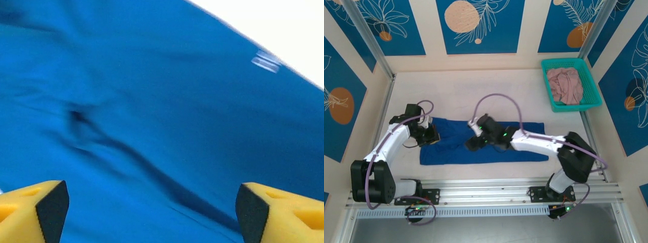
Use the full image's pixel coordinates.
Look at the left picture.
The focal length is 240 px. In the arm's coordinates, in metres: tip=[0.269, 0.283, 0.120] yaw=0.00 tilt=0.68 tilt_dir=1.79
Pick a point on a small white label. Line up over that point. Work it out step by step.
Small white label: pixel (266, 60)
Spot straight below the gripper: (172, 174)
Error right in the image: about 0.077 m
Error up in the image: about 0.091 m
Image right, in the arm's axes = (cos(yaw), sin(yaw)) = (cos(0.00), sin(0.00)) = (1.000, 0.000)
Image up, in the arm's axes = (-sin(yaw), cos(yaw)) = (0.000, 1.000)
Move = error right * image right + error up * image up = 0.077 * (1.000, 0.000) + 0.091 * (0.000, 1.000) = (0.077, 0.091) m
New position = tip + move = (0.269, 0.283) + (0.077, 0.091) = (0.346, 0.374) m
Length of the move = sqrt(0.077^2 + 0.091^2) = 0.119 m
Lined up before moving (within 0.02 m)? 0.119 >= 0.02, so no
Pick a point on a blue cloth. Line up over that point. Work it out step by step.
Blue cloth: pixel (150, 115)
Spot straight below the gripper: (172, 174)
Error right in the image: about -0.019 m
Error up in the image: about 0.048 m
Image right, in the arm's axes = (cos(yaw), sin(yaw)) = (cos(0.00), sin(0.00)) = (1.000, 0.000)
Image up, in the arm's axes = (-sin(yaw), cos(yaw)) = (0.000, 1.000)
Move = error right * image right + error up * image up = -0.019 * (1.000, 0.000) + 0.048 * (0.000, 1.000) = (-0.019, 0.048) m
New position = tip + move = (0.269, 0.283) + (-0.019, 0.048) = (0.250, 0.331) m
Length of the move = sqrt((-0.019)^2 + 0.048^2) = 0.052 m
Lined up before moving (within 0.02 m)? 0.052 >= 0.02, so no
